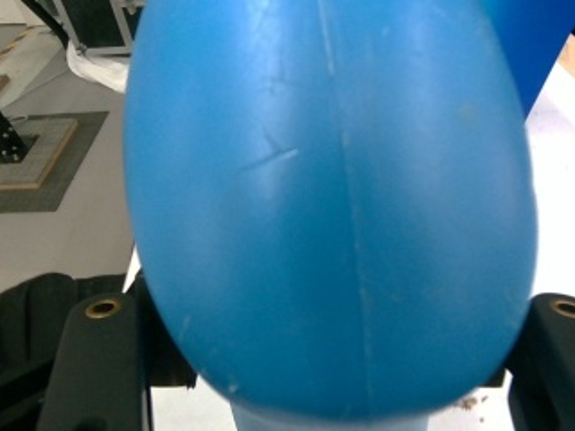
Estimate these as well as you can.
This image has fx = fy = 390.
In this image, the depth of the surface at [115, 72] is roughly 1787 mm.
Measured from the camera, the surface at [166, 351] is 76 mm away.
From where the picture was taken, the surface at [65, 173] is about 1418 mm away.
